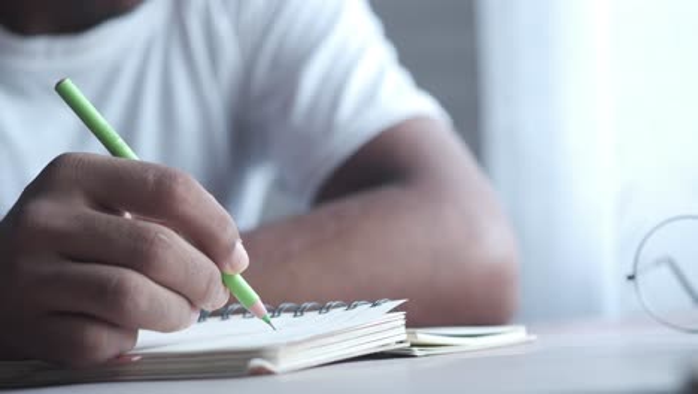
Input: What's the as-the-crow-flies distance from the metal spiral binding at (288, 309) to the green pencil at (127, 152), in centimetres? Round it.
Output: 13 cm
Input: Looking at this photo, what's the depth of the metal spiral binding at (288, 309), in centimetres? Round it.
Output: 94 cm
